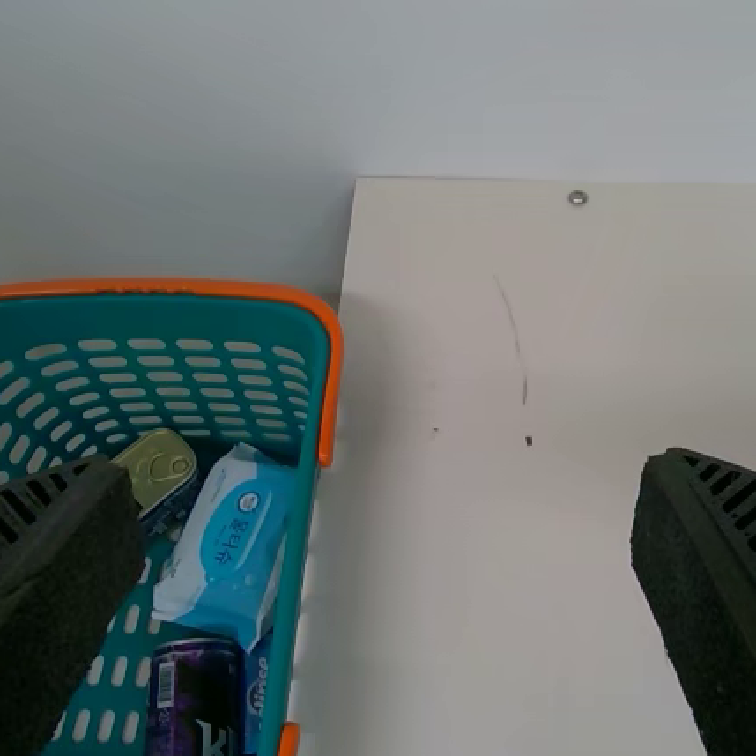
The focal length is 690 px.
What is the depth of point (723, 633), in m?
0.083
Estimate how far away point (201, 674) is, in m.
0.447
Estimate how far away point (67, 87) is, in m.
0.475
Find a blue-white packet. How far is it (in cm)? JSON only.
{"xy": [231, 547], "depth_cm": 49.0}
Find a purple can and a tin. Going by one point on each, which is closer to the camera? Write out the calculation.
Purple can: pixel (194, 741), depth ≈ 42.4 cm
Tin: pixel (159, 466), depth ≈ 52.4 cm
Comparison: 42.4 < 52.4
Closer: purple can
